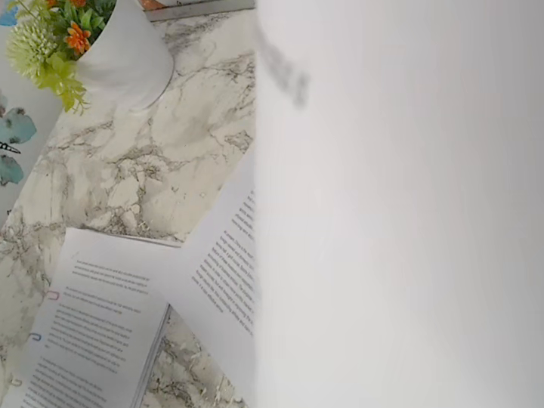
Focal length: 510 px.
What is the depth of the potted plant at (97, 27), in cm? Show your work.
True span ≈ 15.7 cm
Endpoints: (10, 34), (150, 23)
Apparent span = √((150 − 10)² + (34 − 23)²) = 140 px
Depth = focal length × true span ÷ apparent span = 510 × 15.7 ÷ 140 = 57.2 cm
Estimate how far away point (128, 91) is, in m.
0.624
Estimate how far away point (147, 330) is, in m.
0.492
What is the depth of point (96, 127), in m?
0.722
